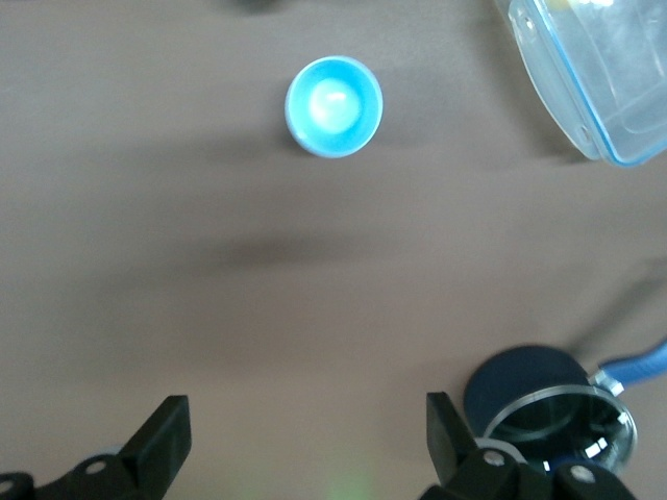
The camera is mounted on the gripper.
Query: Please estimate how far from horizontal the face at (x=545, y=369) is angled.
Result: 89°
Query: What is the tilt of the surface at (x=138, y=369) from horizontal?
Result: 0°
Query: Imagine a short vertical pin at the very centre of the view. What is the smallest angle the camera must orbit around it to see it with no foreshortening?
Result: 69°
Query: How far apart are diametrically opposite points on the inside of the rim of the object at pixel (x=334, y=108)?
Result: 77 millimeters
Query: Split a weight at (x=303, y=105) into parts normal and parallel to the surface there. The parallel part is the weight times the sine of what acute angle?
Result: 68°
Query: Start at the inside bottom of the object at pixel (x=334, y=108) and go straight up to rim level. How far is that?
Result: 44 millimeters
